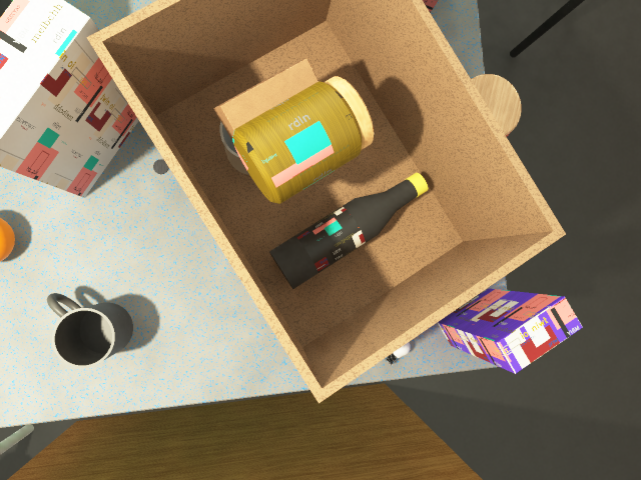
> Range to the mug at pixel x=88, y=331 in cm? No need to be exact.
62
> Using depth, how far is the bottle at pixel x=343, y=231 from the box at pixel x=510, y=327 in cm? No need to be exact.
23
> hey which is further back, the box at pixel x=510, y=327 or the jar at pixel x=304, y=138
box
> What's the straight distance from the mug at pixel x=88, y=331 over to the jar at pixel x=304, y=138 in cm? No need to be exact.
41
